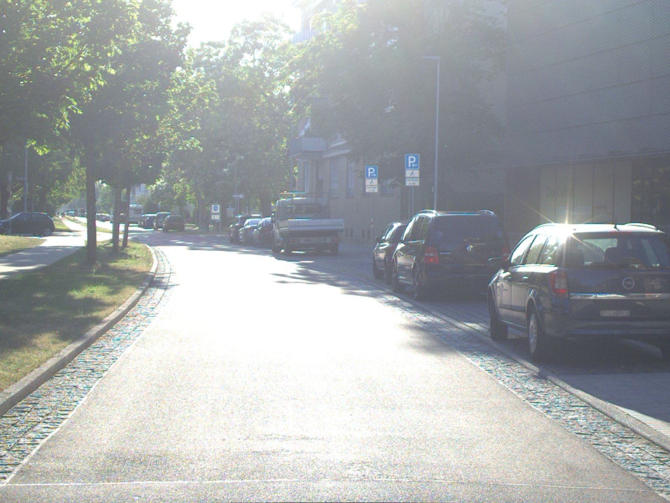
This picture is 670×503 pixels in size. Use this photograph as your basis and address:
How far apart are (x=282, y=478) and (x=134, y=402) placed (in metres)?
3.69

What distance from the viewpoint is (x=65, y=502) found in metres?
7.96

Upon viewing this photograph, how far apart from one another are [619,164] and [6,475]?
128 ft

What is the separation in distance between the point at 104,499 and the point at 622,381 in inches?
288

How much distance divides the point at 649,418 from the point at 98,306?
39.8 feet

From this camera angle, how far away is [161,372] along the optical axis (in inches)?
553

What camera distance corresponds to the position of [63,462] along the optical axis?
9.27 meters

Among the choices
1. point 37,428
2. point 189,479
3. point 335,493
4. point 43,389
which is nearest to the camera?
point 335,493

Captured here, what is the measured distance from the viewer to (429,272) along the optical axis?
26.3m

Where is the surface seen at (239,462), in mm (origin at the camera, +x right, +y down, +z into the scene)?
(-608, 1335, 9145)

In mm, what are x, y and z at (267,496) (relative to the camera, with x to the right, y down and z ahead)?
(-377, 1365, 8054)

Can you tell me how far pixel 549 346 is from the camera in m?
15.5

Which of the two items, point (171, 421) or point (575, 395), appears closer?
point (171, 421)

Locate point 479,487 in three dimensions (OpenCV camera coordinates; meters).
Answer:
(0.85, 1.37, 8.42)

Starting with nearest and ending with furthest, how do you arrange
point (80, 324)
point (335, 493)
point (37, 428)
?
point (335, 493) → point (37, 428) → point (80, 324)

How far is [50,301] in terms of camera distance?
73.8 feet

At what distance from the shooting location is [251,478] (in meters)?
8.51

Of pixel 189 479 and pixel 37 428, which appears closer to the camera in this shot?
pixel 189 479

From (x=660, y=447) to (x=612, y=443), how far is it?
0.36 m

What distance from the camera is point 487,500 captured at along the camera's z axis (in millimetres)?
7971

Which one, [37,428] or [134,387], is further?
[134,387]

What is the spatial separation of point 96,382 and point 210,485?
528 centimetres

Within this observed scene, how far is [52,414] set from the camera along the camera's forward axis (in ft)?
37.2
